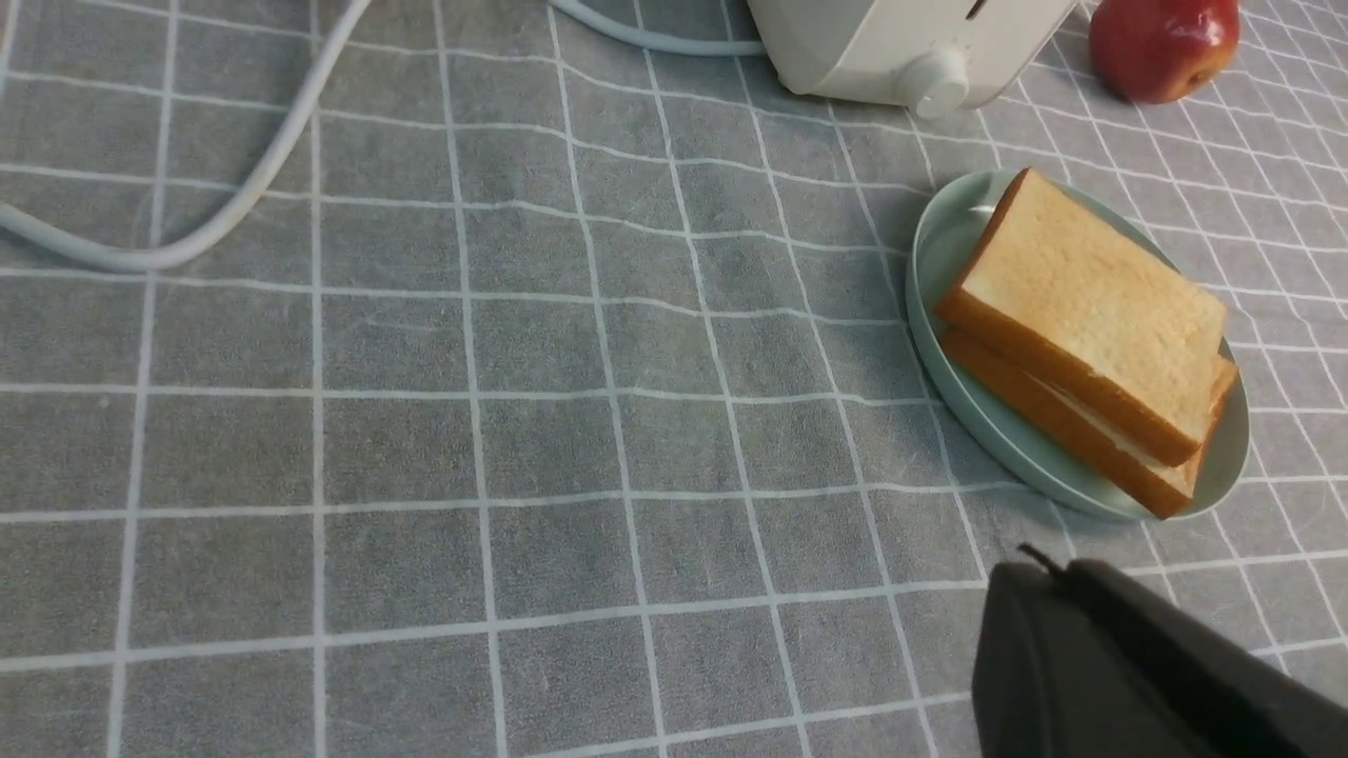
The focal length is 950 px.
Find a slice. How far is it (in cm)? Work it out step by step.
Position in the image: (1065, 296)
Opposite edges: (979, 239), (1209, 388)
Size in pixels = sqrt((1209 - 979)**2 + (388 - 239)**2) = 274 px
Real size ~ 11.6 cm
Distance from the camera = focal length * real size / size in pixels = 950 * 11.6 / 274 = 40.2 cm
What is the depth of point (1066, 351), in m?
0.386
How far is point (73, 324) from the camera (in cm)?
28.2
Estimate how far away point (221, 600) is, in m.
0.262
